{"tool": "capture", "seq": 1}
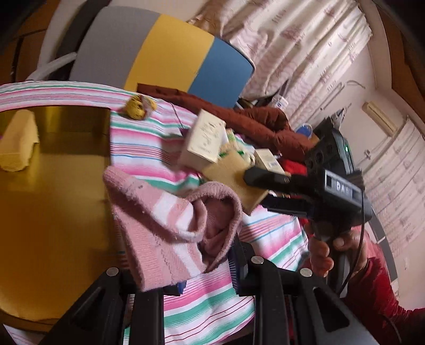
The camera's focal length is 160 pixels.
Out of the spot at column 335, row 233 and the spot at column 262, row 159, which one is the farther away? the spot at column 262, row 159
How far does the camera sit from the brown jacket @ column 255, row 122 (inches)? 20.0 inches
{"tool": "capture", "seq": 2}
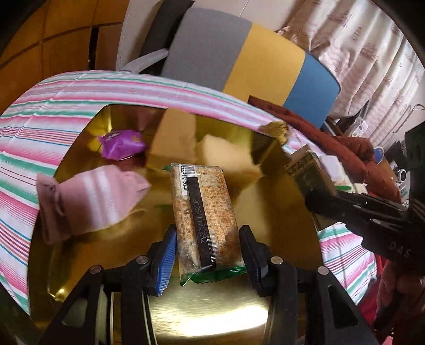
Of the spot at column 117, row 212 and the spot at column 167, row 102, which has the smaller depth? the spot at column 117, row 212
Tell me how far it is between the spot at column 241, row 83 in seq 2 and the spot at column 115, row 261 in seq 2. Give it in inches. 37.8 inches
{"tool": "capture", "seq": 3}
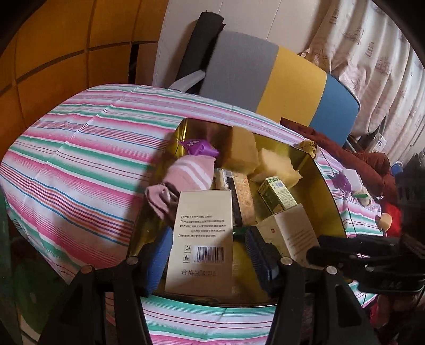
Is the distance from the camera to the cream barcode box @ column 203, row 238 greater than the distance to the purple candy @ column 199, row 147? nope
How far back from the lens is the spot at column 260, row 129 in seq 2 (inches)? 13.4 inches
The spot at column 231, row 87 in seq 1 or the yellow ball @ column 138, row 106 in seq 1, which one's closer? the yellow ball @ column 138, row 106 in seq 1
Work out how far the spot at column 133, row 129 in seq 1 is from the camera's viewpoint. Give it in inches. 10.6 inches
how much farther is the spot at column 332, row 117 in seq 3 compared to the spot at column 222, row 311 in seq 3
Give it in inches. 26.3 inches
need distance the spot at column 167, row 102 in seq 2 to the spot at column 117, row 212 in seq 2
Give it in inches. 10.1 inches
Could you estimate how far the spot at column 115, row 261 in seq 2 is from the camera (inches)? 4.9 inches
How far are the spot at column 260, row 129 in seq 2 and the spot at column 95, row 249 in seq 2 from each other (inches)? 14.5 inches
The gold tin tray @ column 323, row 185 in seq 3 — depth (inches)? 9.6 inches
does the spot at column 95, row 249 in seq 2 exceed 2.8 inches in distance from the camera yep
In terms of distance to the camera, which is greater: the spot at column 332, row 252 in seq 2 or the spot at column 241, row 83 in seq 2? the spot at column 241, row 83 in seq 2
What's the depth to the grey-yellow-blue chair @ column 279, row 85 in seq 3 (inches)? 30.9 inches
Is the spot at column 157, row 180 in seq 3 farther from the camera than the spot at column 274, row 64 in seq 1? nope
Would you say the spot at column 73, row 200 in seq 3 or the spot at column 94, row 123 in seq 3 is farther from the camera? the spot at column 94, row 123 in seq 3
